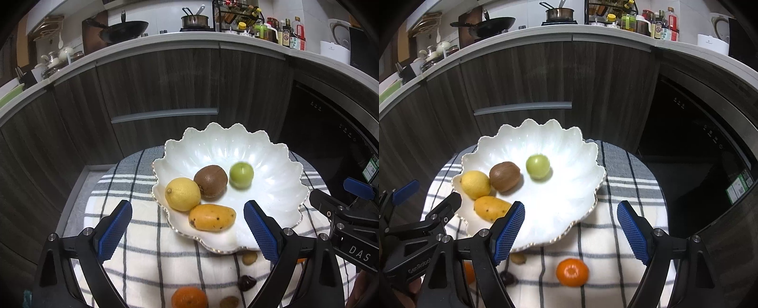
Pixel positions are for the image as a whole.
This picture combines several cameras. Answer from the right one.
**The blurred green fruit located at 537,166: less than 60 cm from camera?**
Yes.

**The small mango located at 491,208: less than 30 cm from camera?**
Yes.

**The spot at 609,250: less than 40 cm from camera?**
Yes.

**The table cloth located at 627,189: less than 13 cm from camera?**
No.

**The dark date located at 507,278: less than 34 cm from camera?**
Yes.

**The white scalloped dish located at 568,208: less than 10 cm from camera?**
No.

